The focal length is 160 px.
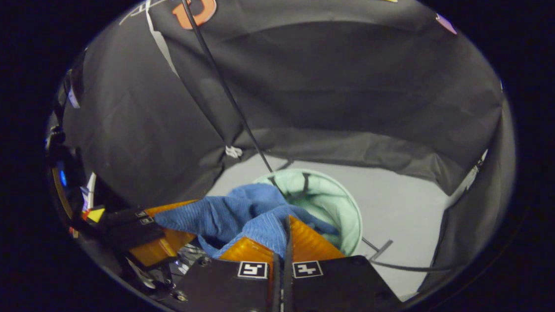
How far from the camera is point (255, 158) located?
1.114 m

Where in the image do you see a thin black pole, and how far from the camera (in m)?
[230, 98], 0.542 m

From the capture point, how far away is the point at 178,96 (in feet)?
2.494

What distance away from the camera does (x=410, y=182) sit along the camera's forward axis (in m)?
0.698

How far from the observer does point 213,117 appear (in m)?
0.957

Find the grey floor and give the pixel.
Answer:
(402, 202)

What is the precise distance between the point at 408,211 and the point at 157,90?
163.6 cm

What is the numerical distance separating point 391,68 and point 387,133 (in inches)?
16.36

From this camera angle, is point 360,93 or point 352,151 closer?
point 360,93

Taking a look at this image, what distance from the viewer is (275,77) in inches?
23.94

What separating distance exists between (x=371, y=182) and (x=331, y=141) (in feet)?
1.227

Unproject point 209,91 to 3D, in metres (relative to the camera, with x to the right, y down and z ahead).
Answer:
(-0.403, -0.431, 0.804)

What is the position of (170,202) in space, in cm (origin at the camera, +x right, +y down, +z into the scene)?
(-82.3, 40.1, 95.5)

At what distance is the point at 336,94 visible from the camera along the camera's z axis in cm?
59.8

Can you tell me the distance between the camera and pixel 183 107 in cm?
81.5

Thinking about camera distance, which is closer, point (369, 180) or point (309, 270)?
point (309, 270)

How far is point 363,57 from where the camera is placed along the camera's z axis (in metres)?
0.393

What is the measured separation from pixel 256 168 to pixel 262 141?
0.695 ft

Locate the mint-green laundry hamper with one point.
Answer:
[328, 197]

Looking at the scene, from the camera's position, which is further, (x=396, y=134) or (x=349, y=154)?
(x=349, y=154)
